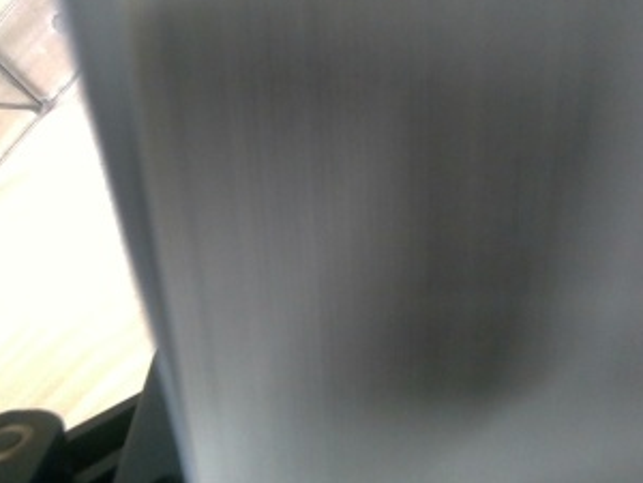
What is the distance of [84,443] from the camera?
0.067 m

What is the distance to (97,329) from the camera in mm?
277

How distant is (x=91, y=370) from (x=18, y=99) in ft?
0.530

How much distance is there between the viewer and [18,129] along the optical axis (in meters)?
0.248

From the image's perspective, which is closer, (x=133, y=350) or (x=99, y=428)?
(x=99, y=428)

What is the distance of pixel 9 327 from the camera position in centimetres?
27.3

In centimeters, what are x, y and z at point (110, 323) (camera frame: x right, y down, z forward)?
(-12.7, 4.9, 27.6)

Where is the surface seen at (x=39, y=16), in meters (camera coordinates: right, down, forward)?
(-0.145, -0.116, 0.235)

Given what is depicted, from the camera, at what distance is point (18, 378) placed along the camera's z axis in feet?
0.925

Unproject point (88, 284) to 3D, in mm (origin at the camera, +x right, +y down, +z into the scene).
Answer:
(-137, 25, 270)

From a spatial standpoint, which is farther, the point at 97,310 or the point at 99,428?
the point at 97,310

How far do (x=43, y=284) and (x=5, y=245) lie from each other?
30 millimetres

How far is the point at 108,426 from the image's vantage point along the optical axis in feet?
0.227

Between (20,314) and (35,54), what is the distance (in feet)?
0.485

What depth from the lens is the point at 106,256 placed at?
0.266 m

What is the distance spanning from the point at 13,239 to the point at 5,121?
0.066 m

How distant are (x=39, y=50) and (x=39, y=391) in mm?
201

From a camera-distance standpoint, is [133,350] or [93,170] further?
[133,350]

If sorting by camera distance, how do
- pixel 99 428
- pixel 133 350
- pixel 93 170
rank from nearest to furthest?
pixel 99 428, pixel 93 170, pixel 133 350

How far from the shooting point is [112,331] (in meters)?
0.278

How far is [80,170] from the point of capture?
254 millimetres

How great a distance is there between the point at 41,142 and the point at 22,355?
130 millimetres

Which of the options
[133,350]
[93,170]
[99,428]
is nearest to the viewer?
[99,428]
